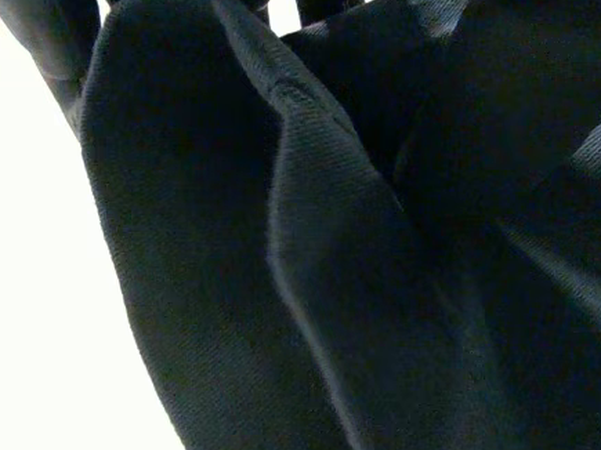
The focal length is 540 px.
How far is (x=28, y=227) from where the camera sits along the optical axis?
0.813 metres

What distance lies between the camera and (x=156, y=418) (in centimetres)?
68.3

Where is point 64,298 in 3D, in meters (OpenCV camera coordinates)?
(-0.336, 0.106, 0.772)

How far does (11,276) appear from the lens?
0.785m

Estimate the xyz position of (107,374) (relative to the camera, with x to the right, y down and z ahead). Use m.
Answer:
(-0.258, 0.200, 0.720)

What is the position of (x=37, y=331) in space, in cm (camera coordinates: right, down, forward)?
(-36.5, 14.9, 75.2)

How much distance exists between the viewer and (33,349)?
741 millimetres

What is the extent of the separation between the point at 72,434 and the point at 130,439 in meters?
0.074

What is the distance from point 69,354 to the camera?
0.738 metres

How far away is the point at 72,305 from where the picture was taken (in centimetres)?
76.8

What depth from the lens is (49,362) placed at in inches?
28.86

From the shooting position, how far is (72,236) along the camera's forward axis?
804 millimetres

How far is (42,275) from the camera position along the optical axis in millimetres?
786
